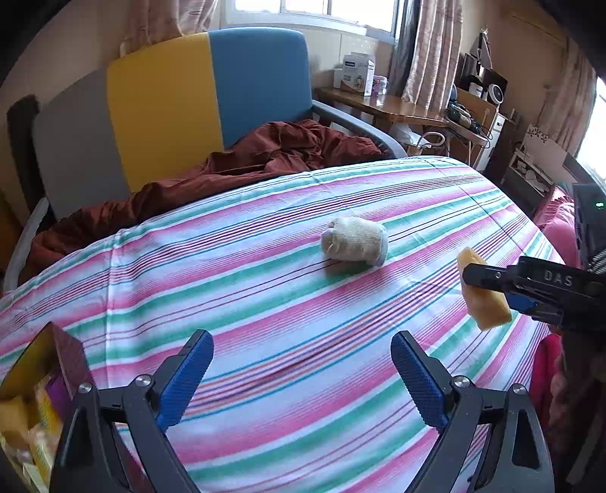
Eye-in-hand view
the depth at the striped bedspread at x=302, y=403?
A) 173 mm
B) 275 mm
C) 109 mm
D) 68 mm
A)
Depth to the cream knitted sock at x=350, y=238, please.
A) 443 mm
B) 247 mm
B)
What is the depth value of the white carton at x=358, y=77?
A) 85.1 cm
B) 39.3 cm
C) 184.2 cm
A)
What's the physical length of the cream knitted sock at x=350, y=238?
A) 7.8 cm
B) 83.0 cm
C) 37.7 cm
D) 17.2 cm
A)
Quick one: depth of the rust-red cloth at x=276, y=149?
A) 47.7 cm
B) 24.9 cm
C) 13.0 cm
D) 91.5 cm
A)
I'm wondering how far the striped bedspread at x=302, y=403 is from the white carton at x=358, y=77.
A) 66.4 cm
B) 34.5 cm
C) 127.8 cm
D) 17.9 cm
C)
